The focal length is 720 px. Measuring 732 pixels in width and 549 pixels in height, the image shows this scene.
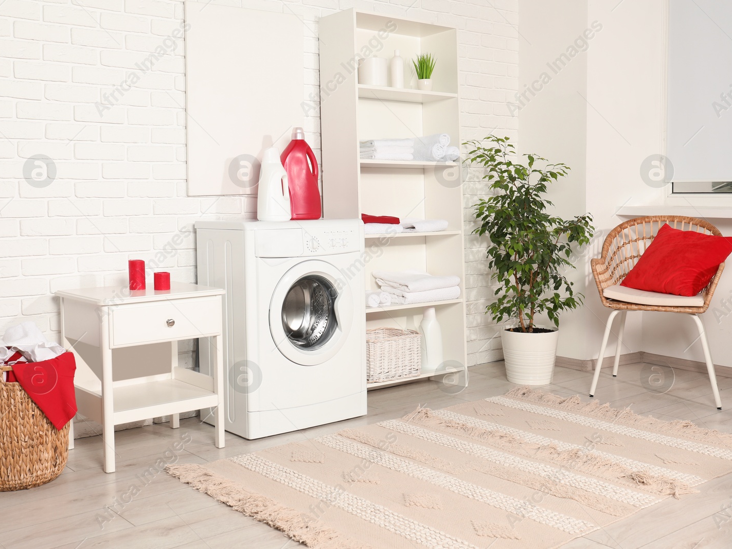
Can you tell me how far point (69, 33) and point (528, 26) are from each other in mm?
2587

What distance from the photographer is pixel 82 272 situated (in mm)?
2812

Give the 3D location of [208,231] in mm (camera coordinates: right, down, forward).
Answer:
(-654, -179, 2960)

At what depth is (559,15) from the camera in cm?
399

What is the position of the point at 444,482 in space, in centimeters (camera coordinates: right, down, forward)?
(25, 67, 231)

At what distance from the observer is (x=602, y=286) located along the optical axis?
3.46 m

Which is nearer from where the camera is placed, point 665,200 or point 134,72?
point 134,72

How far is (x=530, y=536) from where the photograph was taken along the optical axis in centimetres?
190

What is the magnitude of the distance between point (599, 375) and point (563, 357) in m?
0.52

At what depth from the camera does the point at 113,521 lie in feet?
6.68

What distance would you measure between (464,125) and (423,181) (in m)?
0.45

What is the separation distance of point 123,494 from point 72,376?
1.42ft

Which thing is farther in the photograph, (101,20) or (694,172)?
(694,172)

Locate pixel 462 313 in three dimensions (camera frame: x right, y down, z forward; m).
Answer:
(0.48, 0.19, 3.61)

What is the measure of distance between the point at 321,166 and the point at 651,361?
2.24 m

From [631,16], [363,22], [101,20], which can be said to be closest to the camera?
[101,20]

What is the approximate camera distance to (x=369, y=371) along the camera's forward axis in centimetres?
338

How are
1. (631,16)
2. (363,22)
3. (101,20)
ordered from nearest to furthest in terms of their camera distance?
(101,20) < (363,22) < (631,16)

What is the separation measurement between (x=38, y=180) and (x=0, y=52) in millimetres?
473

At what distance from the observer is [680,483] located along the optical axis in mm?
2269

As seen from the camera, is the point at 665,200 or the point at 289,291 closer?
the point at 289,291

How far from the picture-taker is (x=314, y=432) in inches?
114

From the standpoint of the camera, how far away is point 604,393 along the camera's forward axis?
137 inches
